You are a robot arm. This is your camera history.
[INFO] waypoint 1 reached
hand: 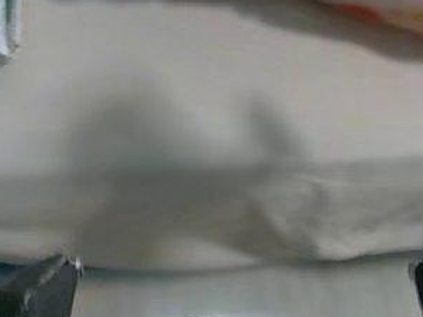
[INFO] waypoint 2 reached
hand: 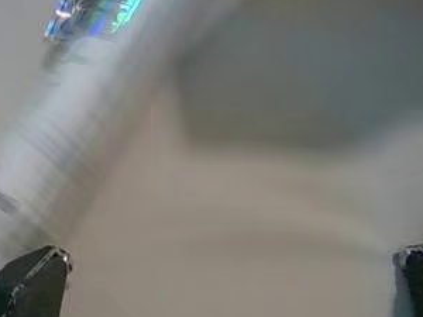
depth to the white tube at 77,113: 13.5 cm.
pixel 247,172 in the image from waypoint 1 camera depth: 36.3 cm.
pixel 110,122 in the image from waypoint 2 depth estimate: 13.7 cm.
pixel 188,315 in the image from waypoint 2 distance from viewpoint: 11.4 cm.
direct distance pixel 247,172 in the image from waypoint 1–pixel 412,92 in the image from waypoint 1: 13.0 cm.
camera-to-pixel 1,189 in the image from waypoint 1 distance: 32.3 cm.
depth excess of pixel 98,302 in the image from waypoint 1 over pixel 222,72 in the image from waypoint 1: 36.6 cm.
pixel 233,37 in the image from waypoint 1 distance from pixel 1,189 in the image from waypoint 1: 17.0 cm.
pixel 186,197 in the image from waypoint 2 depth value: 12.7 cm.
